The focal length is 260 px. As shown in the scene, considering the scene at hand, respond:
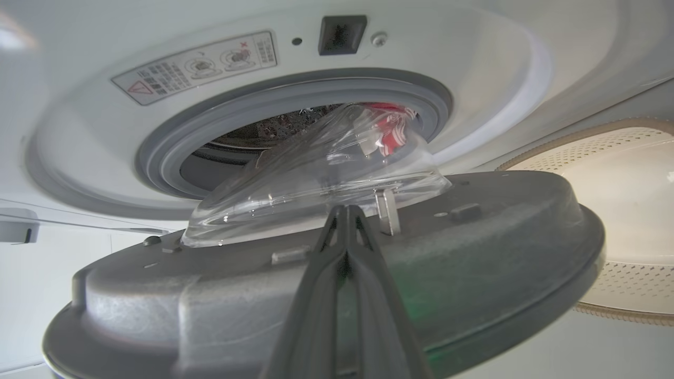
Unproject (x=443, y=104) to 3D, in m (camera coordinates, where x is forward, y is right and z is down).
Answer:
(0.215, 0.089, -0.085)

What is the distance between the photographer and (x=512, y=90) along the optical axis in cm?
20.8

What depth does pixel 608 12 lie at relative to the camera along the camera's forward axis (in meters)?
0.116

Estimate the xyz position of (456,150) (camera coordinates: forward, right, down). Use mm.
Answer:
(353, 163, -77)

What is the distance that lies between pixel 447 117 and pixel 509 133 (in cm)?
12.8

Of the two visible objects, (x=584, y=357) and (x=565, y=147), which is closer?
(x=565, y=147)

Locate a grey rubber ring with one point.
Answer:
(295,105)

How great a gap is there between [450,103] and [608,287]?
0.408m

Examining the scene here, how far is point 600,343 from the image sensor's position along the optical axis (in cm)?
40.9

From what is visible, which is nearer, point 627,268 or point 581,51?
point 581,51

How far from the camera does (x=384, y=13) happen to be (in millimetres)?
119

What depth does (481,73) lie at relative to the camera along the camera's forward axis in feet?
0.590

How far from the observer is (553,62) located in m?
0.163

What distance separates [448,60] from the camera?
0.161 meters

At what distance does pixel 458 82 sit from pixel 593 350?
53.5 cm

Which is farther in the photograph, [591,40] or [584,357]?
[584,357]

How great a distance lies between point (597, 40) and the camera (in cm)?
13.7

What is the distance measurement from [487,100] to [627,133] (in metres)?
0.182
